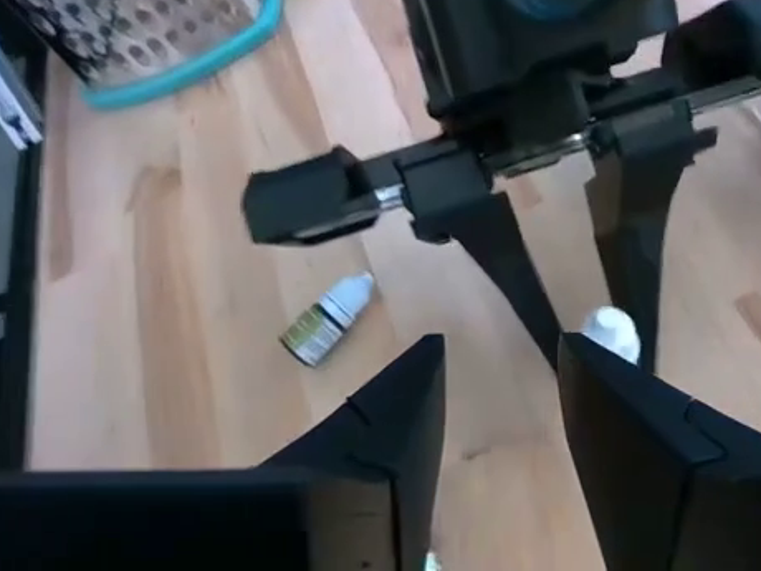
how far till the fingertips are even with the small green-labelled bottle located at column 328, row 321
11.4 cm

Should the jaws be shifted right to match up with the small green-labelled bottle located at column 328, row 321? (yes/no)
no

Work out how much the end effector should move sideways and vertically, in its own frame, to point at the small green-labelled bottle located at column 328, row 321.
left by 6.8 cm, down by 4.7 cm

